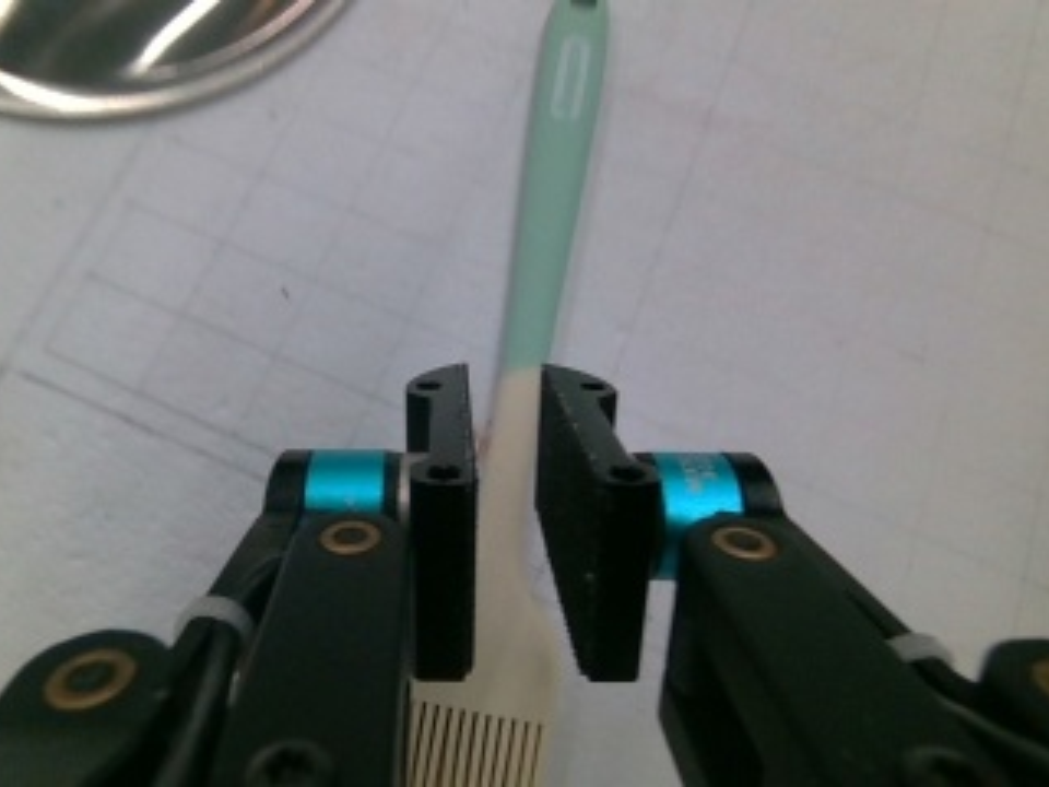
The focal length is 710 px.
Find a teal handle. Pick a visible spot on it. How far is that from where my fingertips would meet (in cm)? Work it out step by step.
Where the fingertips would meet: at (497, 440), depth ≈ 11.4 cm
Teal handle: at (549, 241), depth ≈ 16.6 cm
Ahead = object depth − fingertip depth = 16.6 − 11.4 = 5.2 cm
Right of the fingertips ≈ 1.7 cm
Down from the fingertips ≈ -4.3 cm
Straight-line distance = √(ahead² + right² + down²) = √(5.2² + 1.7² + (-4.3)²) = 7.0 cm
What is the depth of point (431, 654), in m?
0.079
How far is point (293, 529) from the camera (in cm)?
7.6
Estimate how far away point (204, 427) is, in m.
0.154
